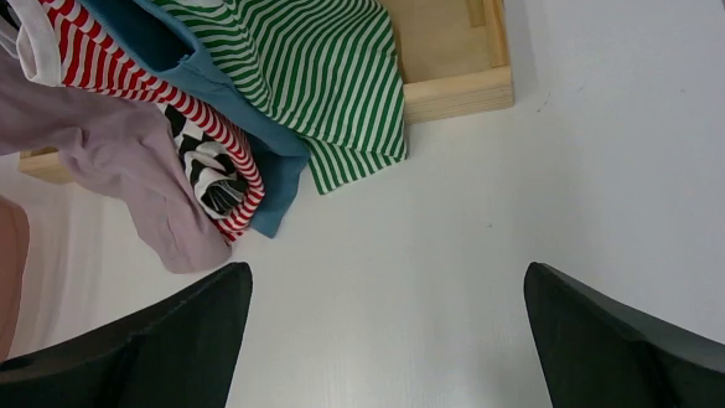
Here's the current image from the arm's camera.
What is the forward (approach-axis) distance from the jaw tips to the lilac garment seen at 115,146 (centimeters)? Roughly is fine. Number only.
28
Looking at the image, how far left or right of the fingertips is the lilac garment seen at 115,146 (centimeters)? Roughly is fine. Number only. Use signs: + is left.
28
